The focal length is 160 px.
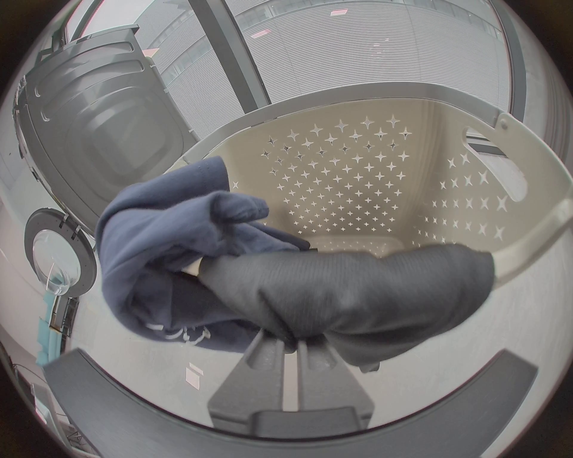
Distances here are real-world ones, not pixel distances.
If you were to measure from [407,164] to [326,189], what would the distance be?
160 mm

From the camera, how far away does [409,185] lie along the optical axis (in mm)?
232

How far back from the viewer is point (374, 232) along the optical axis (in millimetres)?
368

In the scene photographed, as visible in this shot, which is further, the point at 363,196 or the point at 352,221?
the point at 352,221

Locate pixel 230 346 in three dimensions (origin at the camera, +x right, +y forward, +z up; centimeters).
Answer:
(-6.4, 14.2, -13.2)

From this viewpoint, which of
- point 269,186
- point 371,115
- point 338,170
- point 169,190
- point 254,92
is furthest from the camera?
point 254,92

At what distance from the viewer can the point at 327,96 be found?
17.6cm

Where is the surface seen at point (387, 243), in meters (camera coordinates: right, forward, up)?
(0.255, 0.352, -0.038)

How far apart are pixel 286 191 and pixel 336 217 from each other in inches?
5.40

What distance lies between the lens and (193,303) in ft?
0.323

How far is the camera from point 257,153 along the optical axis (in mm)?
268

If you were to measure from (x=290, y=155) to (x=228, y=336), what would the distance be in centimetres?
28.7

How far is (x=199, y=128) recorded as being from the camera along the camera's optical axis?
2.460ft

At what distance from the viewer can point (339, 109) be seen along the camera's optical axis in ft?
0.608

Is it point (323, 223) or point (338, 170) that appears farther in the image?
point (323, 223)

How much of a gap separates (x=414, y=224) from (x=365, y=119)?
0.226 meters

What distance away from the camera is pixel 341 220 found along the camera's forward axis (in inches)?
14.69
